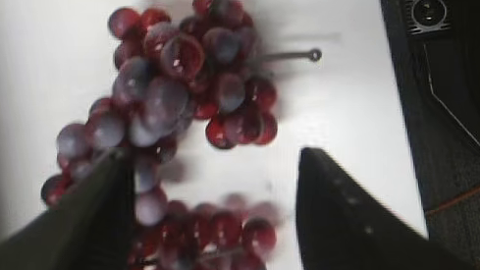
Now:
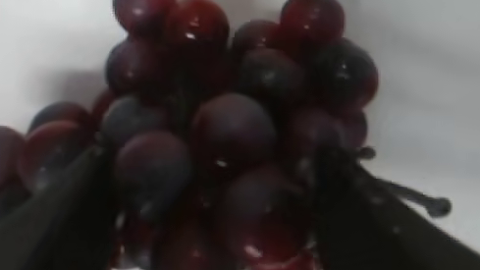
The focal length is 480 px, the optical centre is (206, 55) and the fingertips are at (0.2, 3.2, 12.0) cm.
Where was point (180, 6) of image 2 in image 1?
[141, 16]
